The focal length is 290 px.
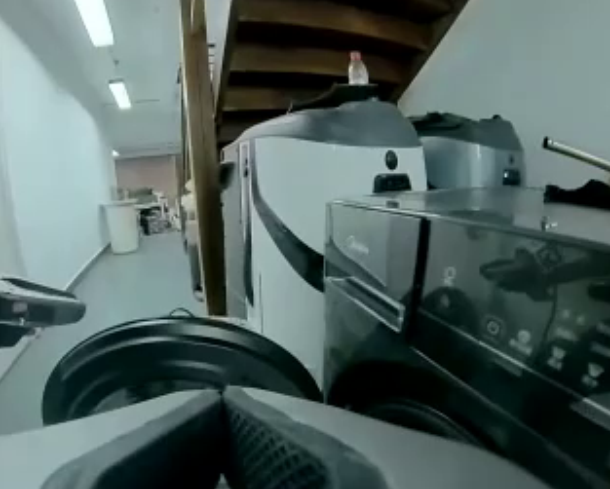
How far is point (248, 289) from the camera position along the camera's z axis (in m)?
0.976

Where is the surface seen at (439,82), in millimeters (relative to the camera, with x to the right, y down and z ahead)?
(840, -941, 1641)

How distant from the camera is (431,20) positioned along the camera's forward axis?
1497mm

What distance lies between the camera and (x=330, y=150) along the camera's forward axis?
0.728 metres

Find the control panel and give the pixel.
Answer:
[581,334]

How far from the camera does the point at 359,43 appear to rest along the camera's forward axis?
1.495 meters

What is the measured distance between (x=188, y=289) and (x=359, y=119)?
196.3 cm

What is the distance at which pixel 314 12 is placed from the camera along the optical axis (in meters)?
1.231

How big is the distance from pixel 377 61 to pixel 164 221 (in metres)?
3.350

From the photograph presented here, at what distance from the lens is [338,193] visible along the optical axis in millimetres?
754

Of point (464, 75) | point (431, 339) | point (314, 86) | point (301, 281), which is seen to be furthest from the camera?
point (314, 86)

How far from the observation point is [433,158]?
1.194m

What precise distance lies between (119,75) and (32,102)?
1.822 m

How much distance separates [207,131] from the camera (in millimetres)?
1552

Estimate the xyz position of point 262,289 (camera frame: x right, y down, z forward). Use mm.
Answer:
(-130, 140, 907)

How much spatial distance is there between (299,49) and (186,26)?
0.679 meters

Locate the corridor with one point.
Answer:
[137, 248]

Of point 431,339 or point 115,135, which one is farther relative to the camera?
point 115,135

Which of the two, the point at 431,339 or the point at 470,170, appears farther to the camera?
the point at 470,170
